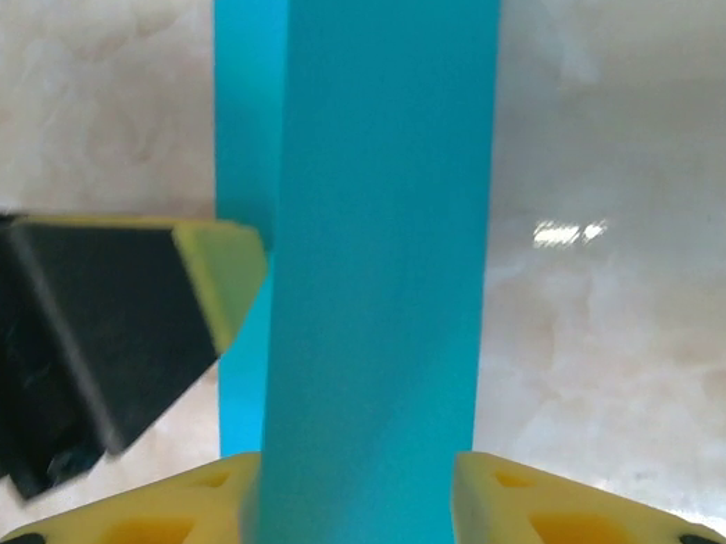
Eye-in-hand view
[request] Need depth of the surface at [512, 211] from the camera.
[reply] 0.143 metres.
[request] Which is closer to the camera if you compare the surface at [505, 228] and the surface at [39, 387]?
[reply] The surface at [39, 387].
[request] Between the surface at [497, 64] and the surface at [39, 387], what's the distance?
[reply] 0.133 metres.
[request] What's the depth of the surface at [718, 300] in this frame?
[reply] 0.124 metres.
